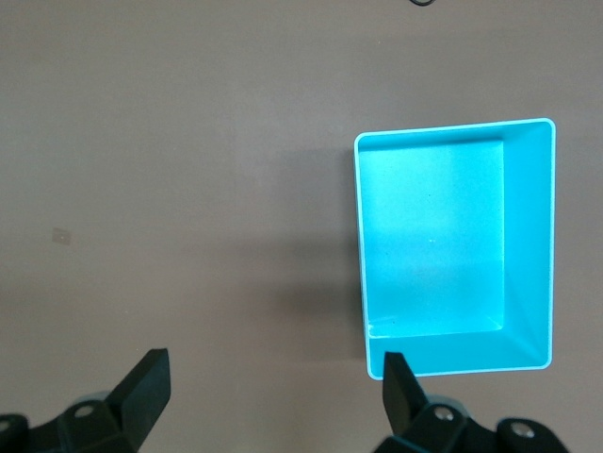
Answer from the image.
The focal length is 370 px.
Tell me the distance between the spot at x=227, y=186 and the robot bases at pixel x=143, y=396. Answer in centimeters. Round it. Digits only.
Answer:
44
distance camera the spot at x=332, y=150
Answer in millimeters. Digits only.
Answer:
538
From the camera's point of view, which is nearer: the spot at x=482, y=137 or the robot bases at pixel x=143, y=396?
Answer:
robot bases at pixel x=143, y=396
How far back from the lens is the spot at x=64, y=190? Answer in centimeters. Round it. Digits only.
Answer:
56
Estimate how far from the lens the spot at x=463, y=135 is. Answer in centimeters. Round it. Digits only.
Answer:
49
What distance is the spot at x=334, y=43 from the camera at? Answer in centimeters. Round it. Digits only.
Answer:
52
